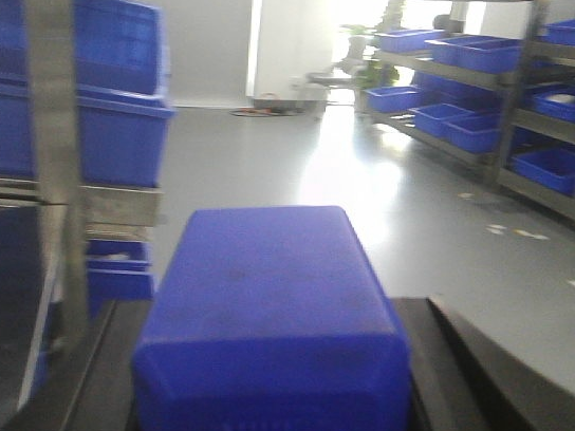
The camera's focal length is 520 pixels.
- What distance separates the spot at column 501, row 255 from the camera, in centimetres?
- 211.4 centimetres
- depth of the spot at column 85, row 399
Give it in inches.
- 3.2 inches
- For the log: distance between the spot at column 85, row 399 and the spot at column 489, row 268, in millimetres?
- 2087 millimetres
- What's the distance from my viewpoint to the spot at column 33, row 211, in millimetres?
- 789 millimetres
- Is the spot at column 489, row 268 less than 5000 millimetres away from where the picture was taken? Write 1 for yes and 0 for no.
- 1
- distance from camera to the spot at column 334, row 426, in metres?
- 0.073 metres
